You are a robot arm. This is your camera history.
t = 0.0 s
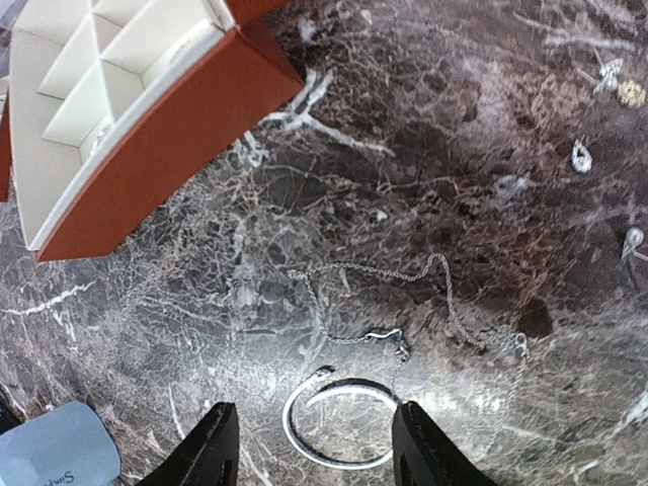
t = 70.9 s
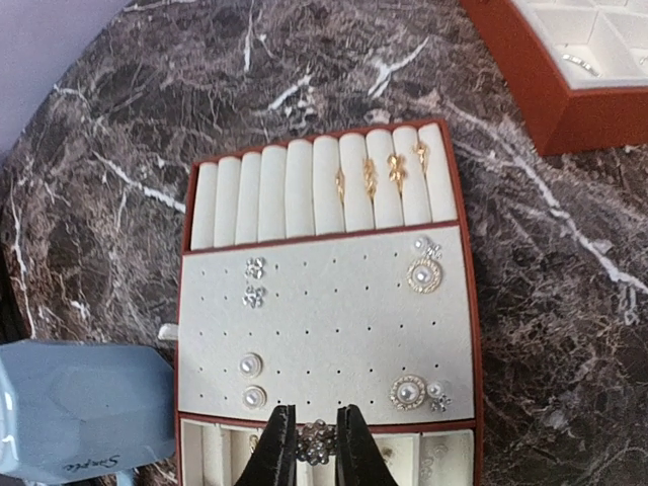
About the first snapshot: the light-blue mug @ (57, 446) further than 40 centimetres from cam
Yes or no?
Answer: No.
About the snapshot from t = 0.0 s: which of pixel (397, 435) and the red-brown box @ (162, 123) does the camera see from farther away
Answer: The red-brown box @ (162, 123).
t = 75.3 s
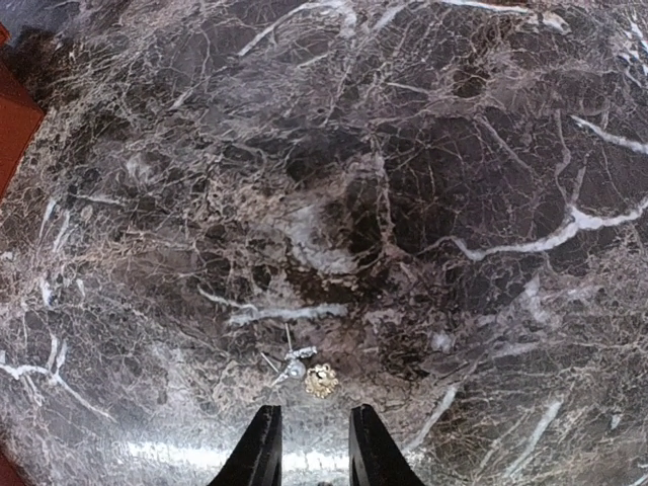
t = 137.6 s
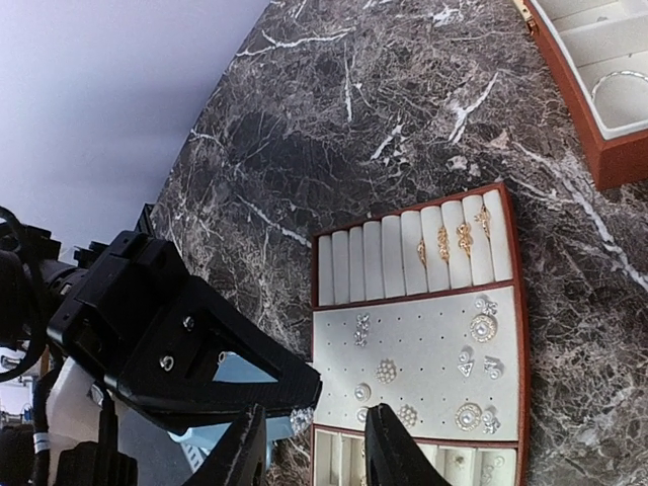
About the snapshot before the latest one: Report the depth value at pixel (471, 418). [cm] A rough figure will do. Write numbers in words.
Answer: Twelve centimetres.
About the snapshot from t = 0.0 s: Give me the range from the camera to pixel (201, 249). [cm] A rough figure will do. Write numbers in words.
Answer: Eighteen centimetres.
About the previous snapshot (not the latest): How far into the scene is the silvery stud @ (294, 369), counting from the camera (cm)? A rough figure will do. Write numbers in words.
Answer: Thirteen centimetres.
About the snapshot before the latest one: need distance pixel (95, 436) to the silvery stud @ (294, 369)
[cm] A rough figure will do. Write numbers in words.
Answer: Twelve centimetres.
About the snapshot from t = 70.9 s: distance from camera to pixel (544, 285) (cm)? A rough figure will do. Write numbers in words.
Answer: Fifteen centimetres.
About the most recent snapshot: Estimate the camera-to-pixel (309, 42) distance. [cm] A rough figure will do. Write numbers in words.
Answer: Forty centimetres.
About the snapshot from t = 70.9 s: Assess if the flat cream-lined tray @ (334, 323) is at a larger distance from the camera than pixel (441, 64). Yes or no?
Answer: No.
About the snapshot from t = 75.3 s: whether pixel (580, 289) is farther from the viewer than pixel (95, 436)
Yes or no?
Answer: No.
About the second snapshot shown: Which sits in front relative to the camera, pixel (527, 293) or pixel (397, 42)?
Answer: Pixel (527, 293).
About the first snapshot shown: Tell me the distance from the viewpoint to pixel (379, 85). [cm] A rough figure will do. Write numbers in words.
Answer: Fourteen centimetres.
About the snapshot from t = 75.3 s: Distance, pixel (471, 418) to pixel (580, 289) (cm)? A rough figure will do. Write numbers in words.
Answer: Seven centimetres.
